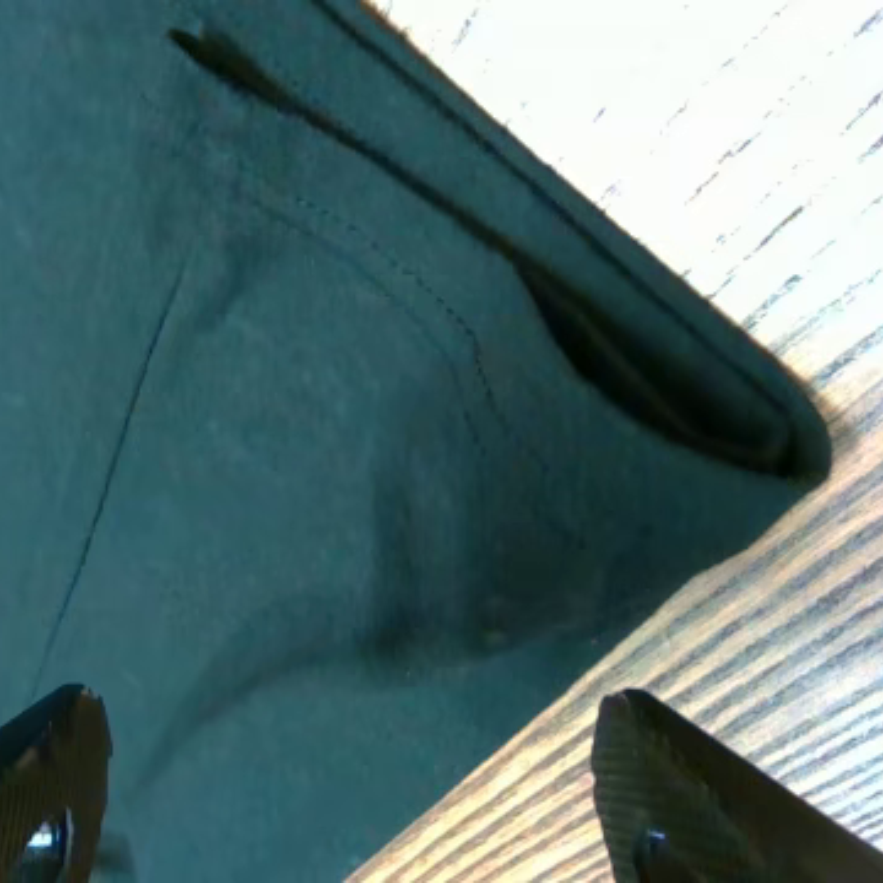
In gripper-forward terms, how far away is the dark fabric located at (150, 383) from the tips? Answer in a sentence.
Moving straight along its axis, the tool tip reaches the level of the dark fabric located at (150, 383) after 10 centimetres.

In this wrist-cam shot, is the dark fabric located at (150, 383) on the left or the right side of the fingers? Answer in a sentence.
Aligning the TCP with the dark fabric located at (150, 383) requires a shift to the left.

